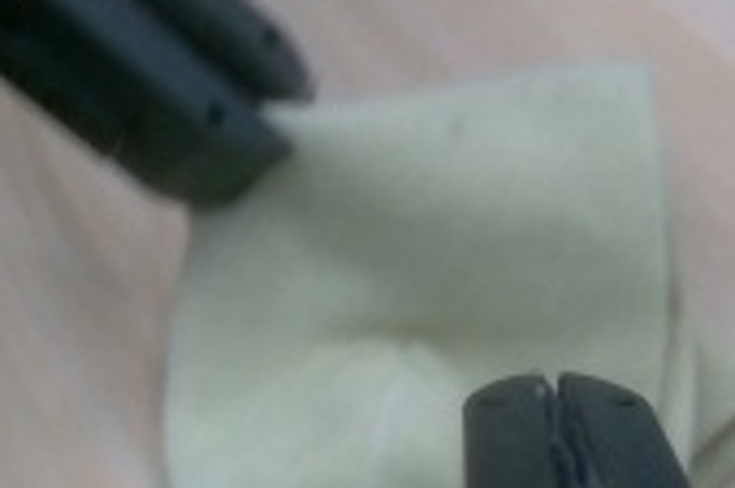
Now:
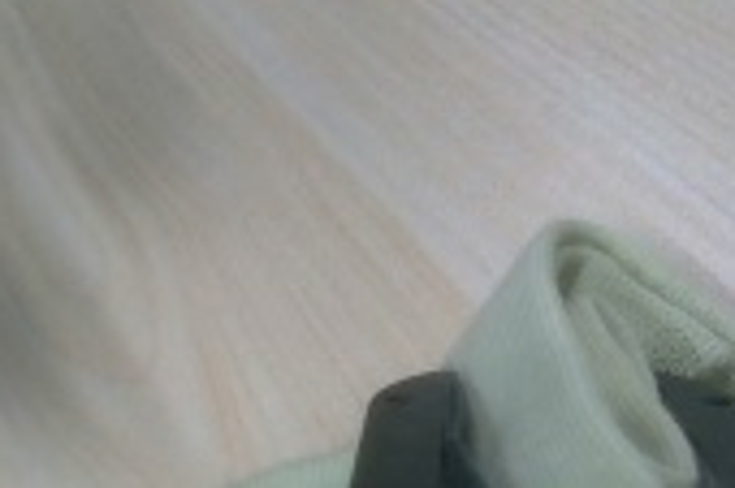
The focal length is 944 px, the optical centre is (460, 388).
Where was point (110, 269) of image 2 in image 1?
[166, 221]
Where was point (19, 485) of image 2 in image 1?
[53, 383]
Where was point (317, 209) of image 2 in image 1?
hidden
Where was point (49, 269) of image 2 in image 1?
[103, 208]
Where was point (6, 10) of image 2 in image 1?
out of view
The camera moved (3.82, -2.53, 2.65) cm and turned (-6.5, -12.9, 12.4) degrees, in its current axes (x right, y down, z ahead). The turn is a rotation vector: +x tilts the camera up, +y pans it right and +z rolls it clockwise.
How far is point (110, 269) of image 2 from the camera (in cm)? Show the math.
Match in image 1: (166, 221)
Lens distortion: small
With the camera's turn undone = (166, 221) rotated by (6.5, 12.9, -12.4) degrees = (343, 163)
Shift in x = 343 - 110 = 233 px
Pixels from centre = 343 - 460 = -117 px
Depth = (focal length * move right - pixels from centre * move ahead) / shift = (944 * 3.82 - (-117) * 2.65) / 233 = (3606.08 - (-310.05)) / 233 = 3916.13 / 233 = 16.8 cm
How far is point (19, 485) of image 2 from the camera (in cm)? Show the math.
Match in image 1: (53, 383)
Lens distortion: small
With the camera's turn undone = (53, 383) rotated by (6.5, 12.9, -12.4) degrees = (281, 340)
Shift in x = 281 - 19 = 262 px
Pixels from centre = 281 - 460 = -179 px
Depth = (focal length * move right - pixels from centre * move ahead) / shift = (944 * 3.82 - (-179) * 2.65) / 262 = (3606.08 - (-474.35)) / 262 = 4080.43 / 262 = 15.6 cm
